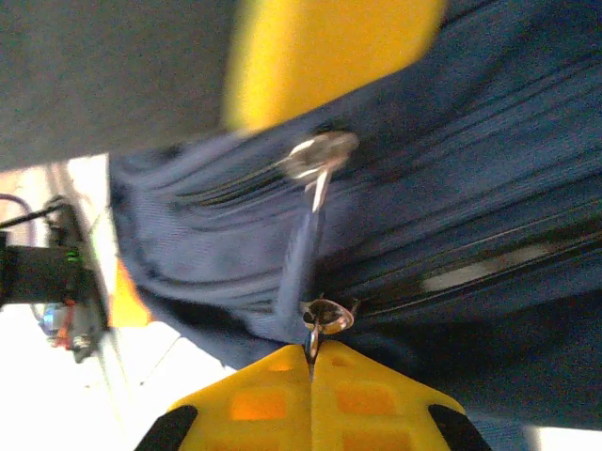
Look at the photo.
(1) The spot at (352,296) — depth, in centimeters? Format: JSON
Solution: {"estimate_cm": 11.1}
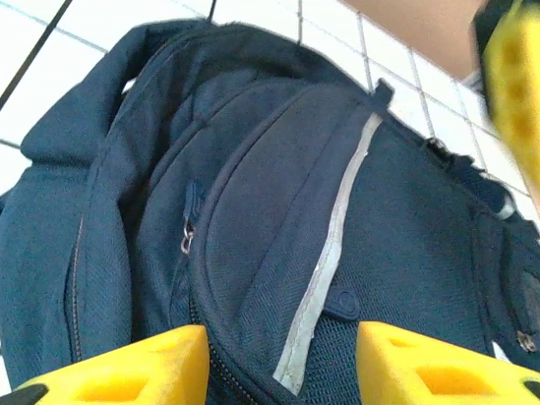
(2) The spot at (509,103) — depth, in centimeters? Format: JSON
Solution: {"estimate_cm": 12.6}
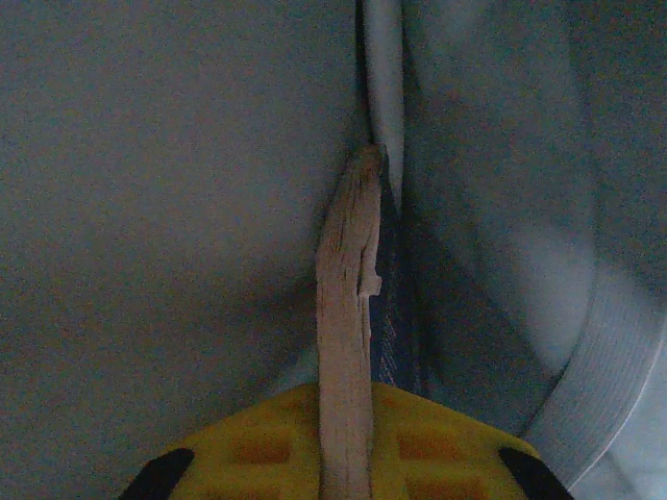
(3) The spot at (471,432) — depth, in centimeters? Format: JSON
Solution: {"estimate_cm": 6.8}
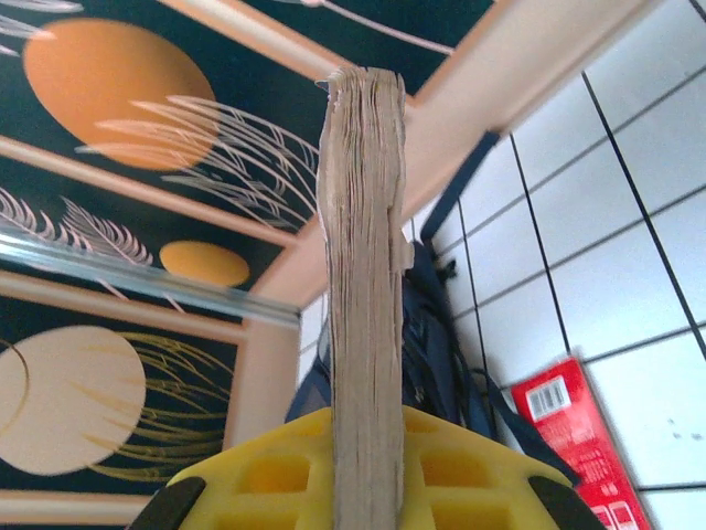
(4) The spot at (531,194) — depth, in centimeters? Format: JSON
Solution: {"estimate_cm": 48.2}
